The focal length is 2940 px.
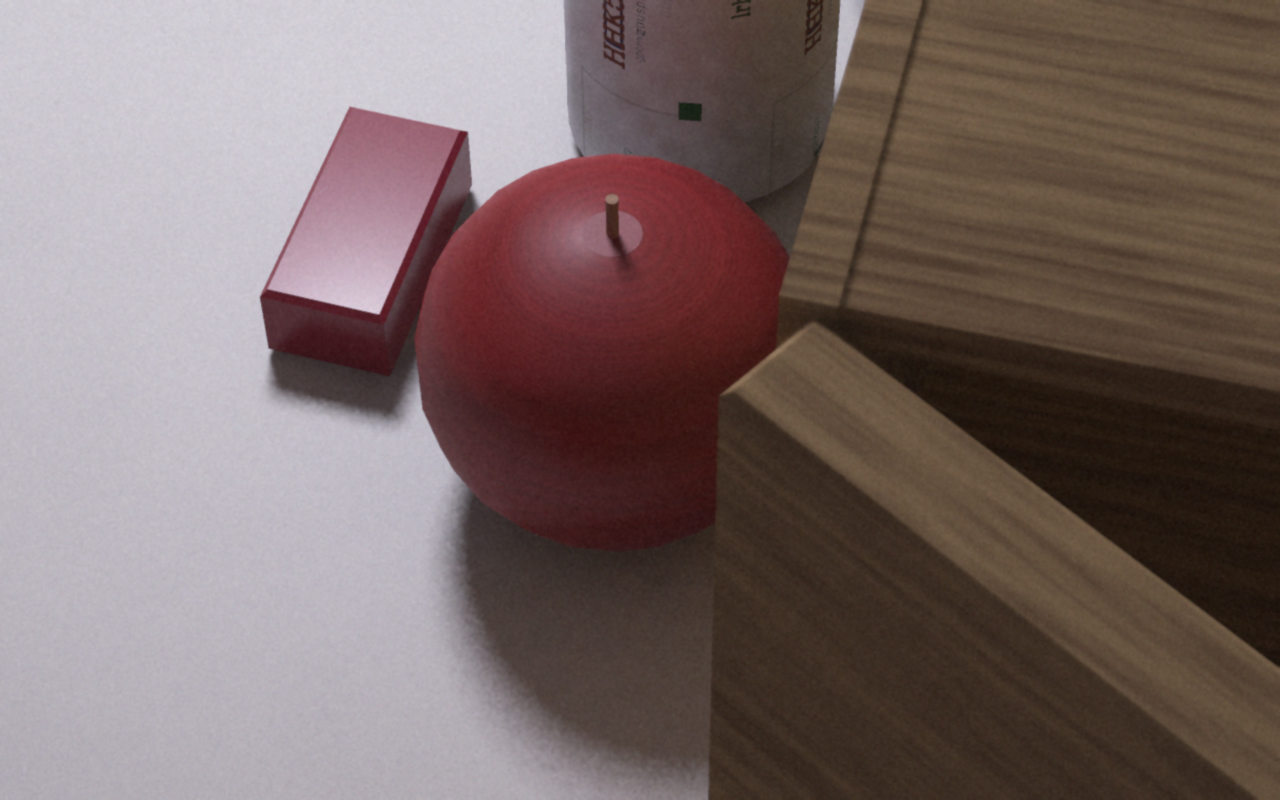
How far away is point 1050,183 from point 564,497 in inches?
10.82

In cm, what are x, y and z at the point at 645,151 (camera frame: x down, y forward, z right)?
(-5.6, 65.7, 0.1)

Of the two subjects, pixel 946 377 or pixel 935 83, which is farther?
pixel 946 377

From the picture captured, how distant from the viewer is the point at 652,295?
0.566 m

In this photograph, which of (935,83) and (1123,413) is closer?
(935,83)

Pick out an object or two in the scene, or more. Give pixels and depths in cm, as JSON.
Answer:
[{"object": "block", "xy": [367, 241], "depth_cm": 64.3}]

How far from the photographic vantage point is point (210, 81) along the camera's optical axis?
0.701m

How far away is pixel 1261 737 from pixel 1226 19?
9.2 centimetres

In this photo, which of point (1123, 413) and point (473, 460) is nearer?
point (1123, 413)

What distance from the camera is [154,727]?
1.946 feet

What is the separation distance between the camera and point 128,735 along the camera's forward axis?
592mm

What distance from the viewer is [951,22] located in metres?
0.324

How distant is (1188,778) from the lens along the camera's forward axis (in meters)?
0.270

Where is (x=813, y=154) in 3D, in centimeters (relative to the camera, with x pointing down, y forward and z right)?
(-5.6, 67.4, 4.0)

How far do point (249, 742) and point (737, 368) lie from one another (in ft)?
0.409

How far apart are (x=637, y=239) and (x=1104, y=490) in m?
0.146

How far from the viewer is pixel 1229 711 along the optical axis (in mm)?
271

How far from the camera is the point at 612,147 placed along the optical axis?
663 millimetres
